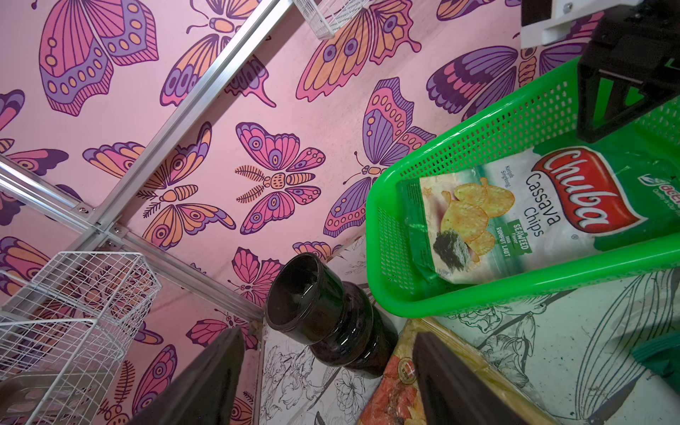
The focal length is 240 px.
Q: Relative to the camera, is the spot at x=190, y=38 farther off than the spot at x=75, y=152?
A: No.
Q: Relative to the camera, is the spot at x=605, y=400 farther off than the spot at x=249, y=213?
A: No.
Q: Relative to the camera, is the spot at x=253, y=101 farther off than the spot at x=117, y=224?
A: No.
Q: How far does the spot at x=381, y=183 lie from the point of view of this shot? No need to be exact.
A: 425 millimeters.
